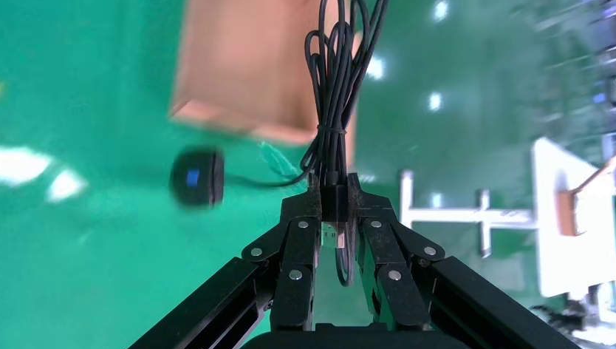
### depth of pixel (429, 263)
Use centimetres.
It's about 9.6 cm away.

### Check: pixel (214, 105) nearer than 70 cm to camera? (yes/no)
Yes.

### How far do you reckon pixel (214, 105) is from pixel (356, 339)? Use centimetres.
Straight line: 38.5 cm.

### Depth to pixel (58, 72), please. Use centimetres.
That's 31.4 cm.

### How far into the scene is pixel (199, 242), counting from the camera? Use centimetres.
Depth: 37.9 cm.

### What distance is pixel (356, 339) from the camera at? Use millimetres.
I'd estimate 65 mm.

